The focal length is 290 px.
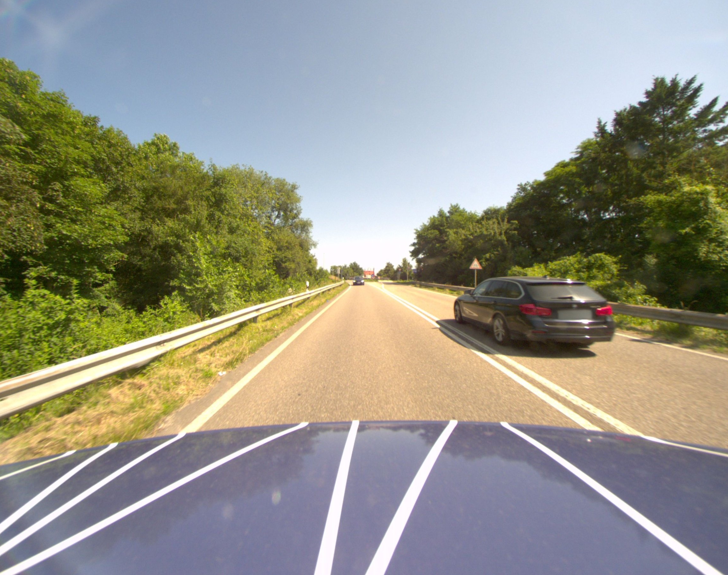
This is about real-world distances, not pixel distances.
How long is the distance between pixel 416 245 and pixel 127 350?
5643 centimetres

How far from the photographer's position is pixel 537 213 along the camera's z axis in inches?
1359

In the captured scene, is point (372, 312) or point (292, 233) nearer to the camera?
point (372, 312)

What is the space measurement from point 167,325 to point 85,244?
6.46 metres

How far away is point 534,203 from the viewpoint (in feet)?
113

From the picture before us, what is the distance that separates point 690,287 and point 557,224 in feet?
65.4

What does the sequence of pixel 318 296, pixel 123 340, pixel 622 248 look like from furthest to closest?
pixel 622 248 > pixel 318 296 > pixel 123 340

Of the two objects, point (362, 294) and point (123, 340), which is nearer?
point (123, 340)

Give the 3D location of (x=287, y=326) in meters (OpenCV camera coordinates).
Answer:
(-2.38, 1.21, 8.99)

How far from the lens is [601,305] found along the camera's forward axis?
4282 millimetres

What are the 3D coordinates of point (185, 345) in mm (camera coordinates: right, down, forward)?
(-3203, 1028, 5128)

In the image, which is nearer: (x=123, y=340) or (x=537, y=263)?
(x=123, y=340)

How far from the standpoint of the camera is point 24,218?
883cm

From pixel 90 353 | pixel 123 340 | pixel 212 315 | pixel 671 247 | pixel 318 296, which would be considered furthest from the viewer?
pixel 318 296

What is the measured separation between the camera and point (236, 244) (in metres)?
19.8

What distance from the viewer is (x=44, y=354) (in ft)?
17.1

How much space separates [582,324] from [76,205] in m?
16.3

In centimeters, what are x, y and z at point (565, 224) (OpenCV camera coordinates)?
(2124, -667, 3099)

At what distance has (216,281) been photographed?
11.9 metres

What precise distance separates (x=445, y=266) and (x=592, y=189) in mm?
17599

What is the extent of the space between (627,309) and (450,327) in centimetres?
517

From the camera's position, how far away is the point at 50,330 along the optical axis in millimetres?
5573

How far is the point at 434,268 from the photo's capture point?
47144 mm
